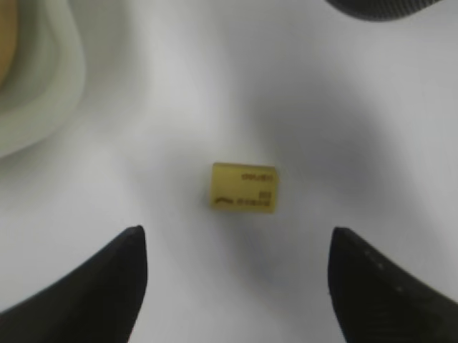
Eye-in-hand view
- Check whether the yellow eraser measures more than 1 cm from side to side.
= Yes
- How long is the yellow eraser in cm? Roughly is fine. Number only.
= 3
